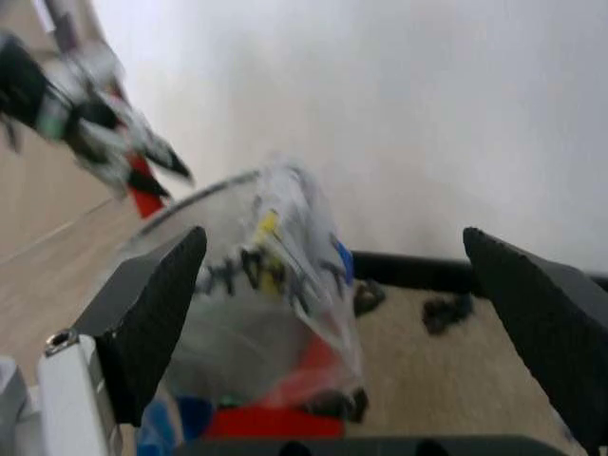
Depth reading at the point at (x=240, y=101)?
0.669 metres
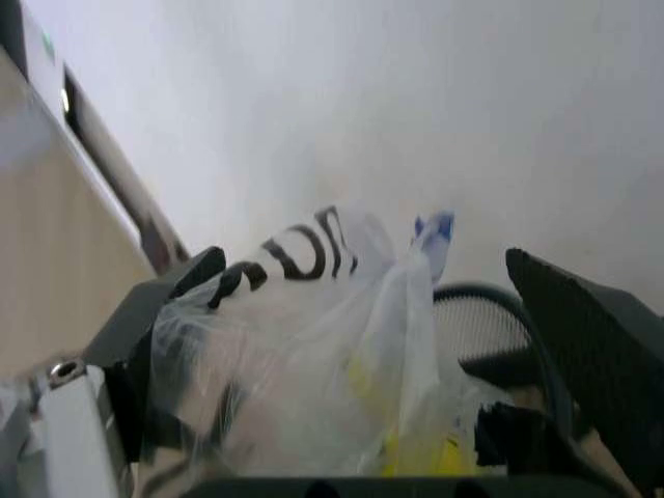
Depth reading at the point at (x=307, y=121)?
0.510 metres
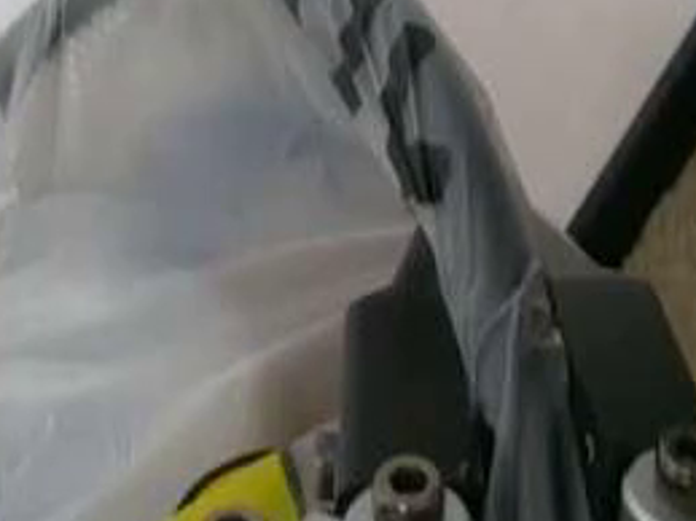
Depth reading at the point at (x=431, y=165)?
0.117 metres
